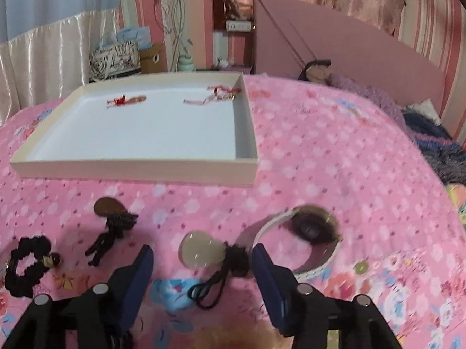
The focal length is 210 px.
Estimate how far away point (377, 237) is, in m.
0.165
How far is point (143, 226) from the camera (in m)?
0.194
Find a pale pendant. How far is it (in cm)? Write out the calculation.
Position in the image: (201, 250)
Edge pixels: (178, 247), (224, 253)
Size in the image = √((224 − 178)² + (253 − 247)²) = 46 px
True size ≈ 3.8 cm
Distance from the camera = focal length × true size ÷ size in the image = 210 × 3.8 ÷ 46 = 17.3 cm
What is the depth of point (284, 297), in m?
0.071
